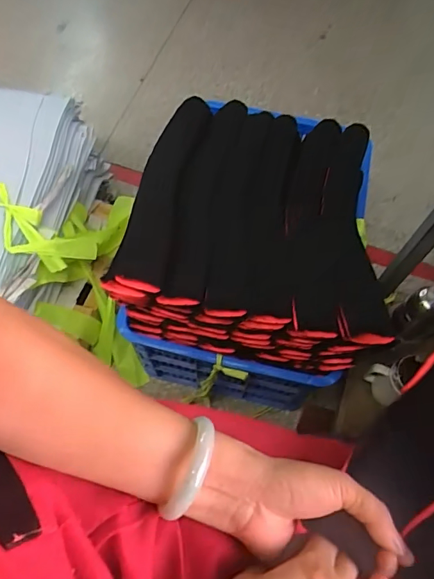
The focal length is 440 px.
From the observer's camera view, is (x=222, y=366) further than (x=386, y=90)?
No

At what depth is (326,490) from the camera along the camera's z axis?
303mm

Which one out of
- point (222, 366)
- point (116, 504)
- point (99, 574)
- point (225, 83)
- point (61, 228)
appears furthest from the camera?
point (225, 83)

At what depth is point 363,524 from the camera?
30.1cm

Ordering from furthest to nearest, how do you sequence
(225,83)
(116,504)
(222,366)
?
(225,83)
(222,366)
(116,504)

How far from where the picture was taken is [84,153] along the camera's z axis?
3.333 feet

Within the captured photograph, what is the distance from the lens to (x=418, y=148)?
1.637 meters

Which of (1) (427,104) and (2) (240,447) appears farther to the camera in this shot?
(1) (427,104)

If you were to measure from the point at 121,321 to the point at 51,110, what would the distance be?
598 millimetres

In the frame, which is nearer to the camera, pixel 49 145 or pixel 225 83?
pixel 49 145

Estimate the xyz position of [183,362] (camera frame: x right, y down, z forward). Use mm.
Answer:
(-66, 146, 868)

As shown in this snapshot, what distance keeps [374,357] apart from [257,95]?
3.344ft

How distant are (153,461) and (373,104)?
160.1cm

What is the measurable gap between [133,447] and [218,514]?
7.7cm

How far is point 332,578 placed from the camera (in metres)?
0.280

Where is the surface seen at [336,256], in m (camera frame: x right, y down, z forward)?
(0.269, -0.074, 0.992)

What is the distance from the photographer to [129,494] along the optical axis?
0.995 ft

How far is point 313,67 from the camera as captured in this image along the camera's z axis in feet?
4.944

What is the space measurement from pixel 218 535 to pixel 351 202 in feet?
2.521

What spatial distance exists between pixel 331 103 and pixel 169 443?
150.4 centimetres

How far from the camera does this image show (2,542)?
240 mm

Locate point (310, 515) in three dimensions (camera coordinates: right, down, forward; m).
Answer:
(0.064, 0.156, 0.301)

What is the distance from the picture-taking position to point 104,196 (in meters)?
1.192
